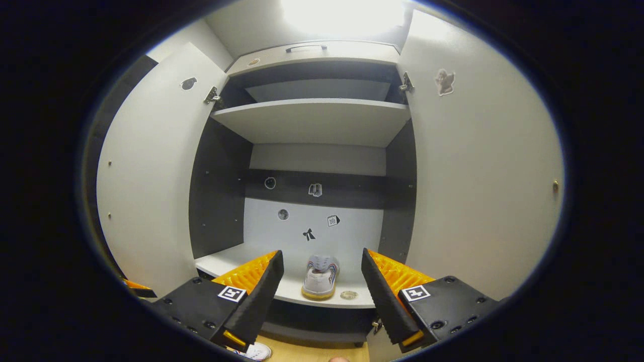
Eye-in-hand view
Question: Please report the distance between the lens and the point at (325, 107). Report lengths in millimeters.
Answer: Roughly 301 mm

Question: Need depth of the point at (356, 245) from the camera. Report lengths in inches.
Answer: Roughly 18.8 in

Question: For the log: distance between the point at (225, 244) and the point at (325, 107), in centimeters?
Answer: Roughly 52.3 cm

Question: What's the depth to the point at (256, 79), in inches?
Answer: Roughly 14.2 in

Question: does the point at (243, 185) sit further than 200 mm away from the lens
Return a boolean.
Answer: True

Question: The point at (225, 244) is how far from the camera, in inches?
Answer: Roughly 16.2 in

